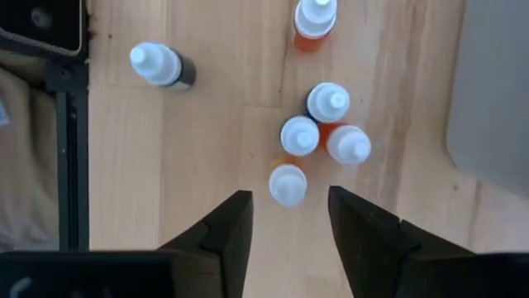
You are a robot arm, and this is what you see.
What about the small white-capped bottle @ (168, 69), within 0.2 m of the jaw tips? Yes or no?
yes
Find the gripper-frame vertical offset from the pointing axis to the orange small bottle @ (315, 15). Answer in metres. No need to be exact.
In the gripper's own frame, the vertical correction needed to align with the orange small bottle @ (315, 15) is 0.07 m up.
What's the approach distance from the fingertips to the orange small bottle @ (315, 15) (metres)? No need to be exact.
The orange small bottle @ (315, 15) is 0.02 m ahead.
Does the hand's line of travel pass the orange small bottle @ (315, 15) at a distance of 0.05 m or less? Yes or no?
no
